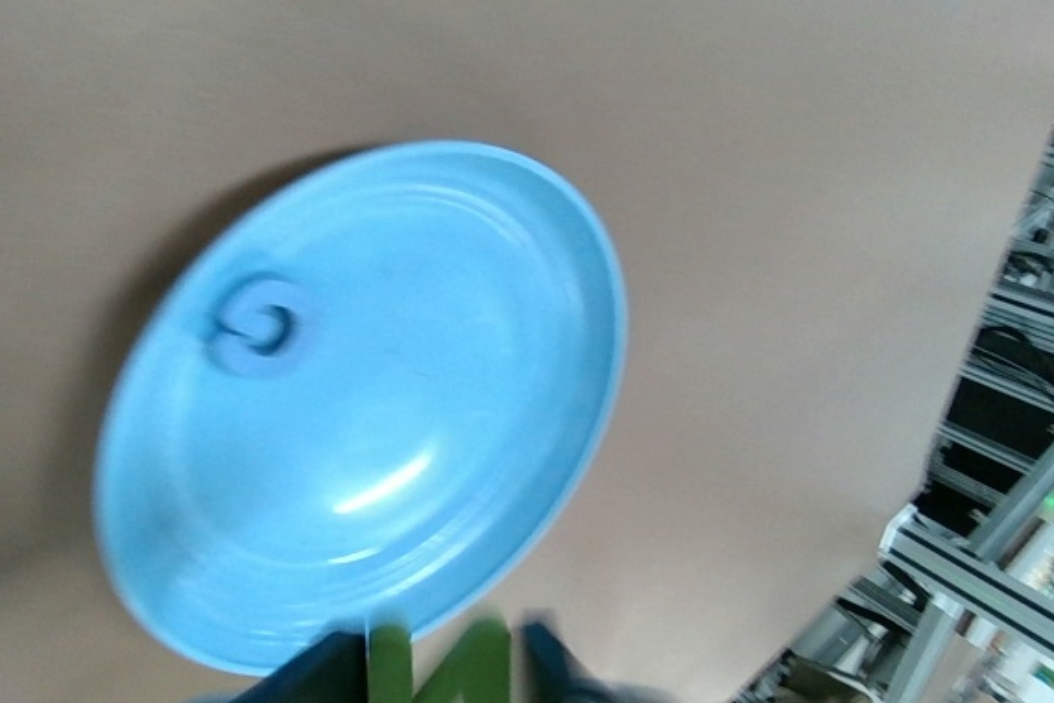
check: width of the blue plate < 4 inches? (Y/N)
N
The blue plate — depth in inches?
9.9 inches
